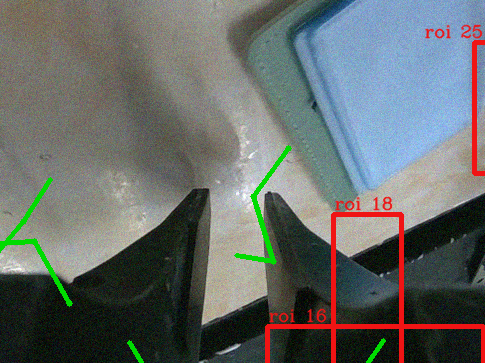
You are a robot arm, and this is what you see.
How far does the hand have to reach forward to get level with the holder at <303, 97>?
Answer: About 24 mm
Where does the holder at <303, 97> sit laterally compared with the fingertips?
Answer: Right 23 mm
